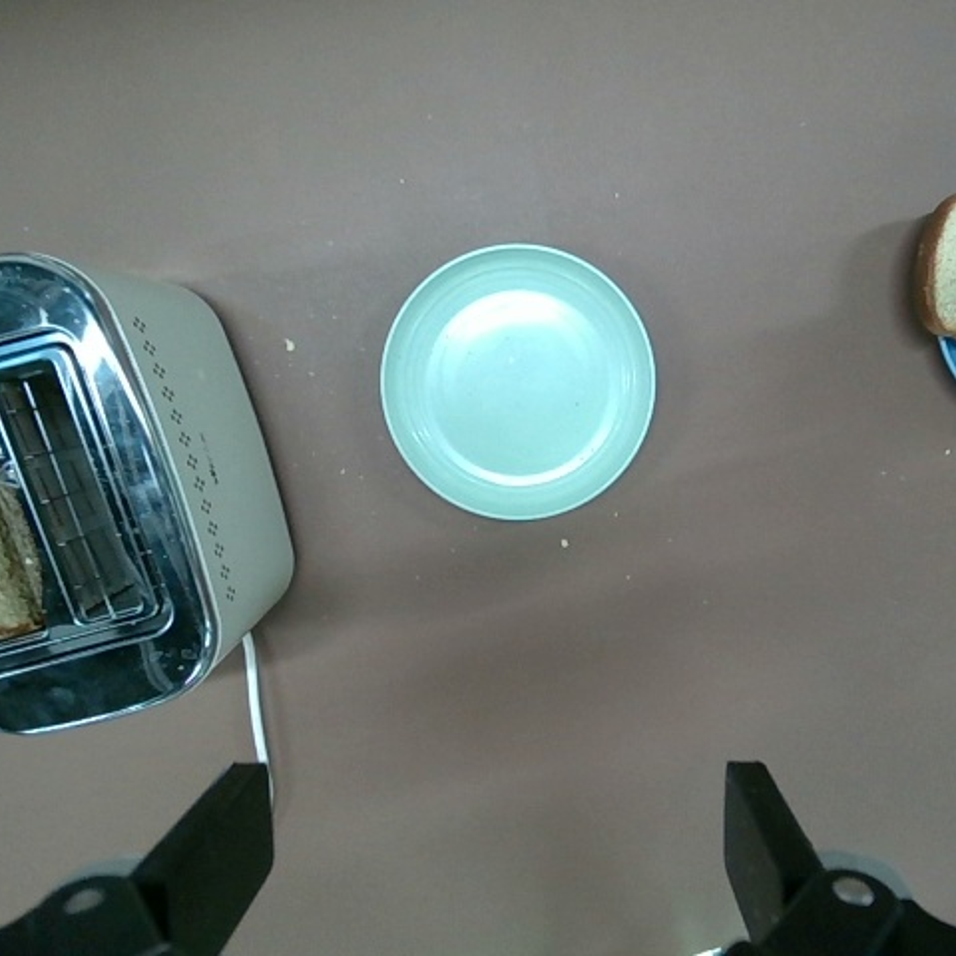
| width across the mint-green plate | 7.8 inches. |
| 3D distance between the toaster at pixel column 94, row 383 and the mint-green plate at pixel column 518, row 359 | 11.1 inches. |
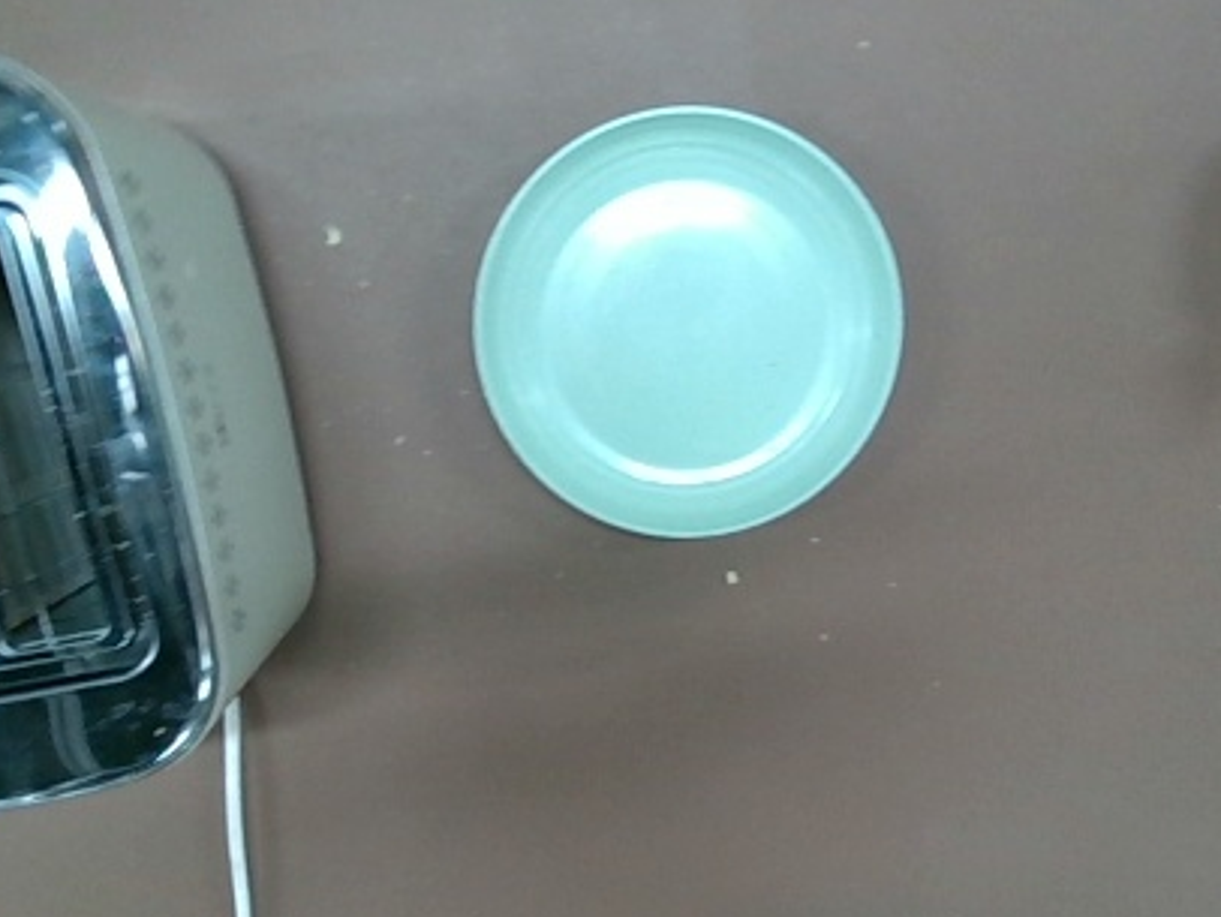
| 3D distance between the toaster at pixel column 25, row 254 and the mint-green plate at pixel column 687, row 329 | 11.5 inches. |
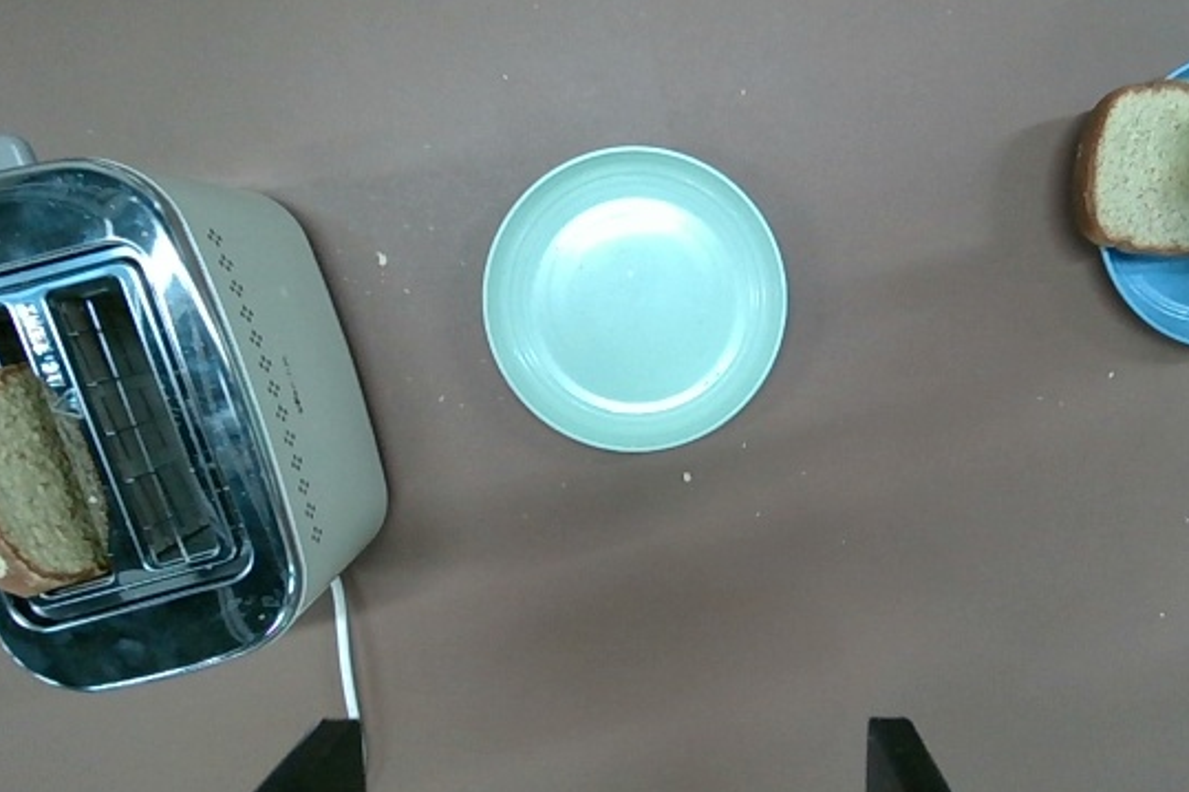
| 3D distance between the toaster at pixel column 168, row 305 and the blue plate at pixel column 1187, row 298 | 24.7 inches. |
